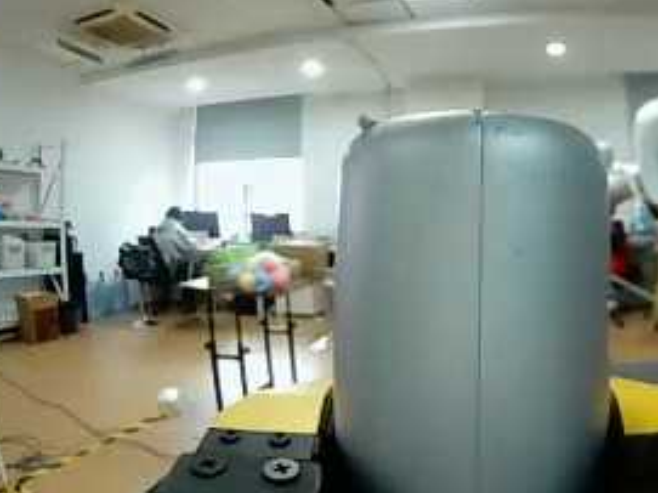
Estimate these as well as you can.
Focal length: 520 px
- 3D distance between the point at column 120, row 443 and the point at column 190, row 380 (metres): 1.04
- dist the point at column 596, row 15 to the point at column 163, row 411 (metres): 4.09
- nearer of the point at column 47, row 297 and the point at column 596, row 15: point at column 596, row 15
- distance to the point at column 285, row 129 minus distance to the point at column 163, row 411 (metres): 2.79
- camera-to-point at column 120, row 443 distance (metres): 2.21
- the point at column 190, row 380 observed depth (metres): 3.24
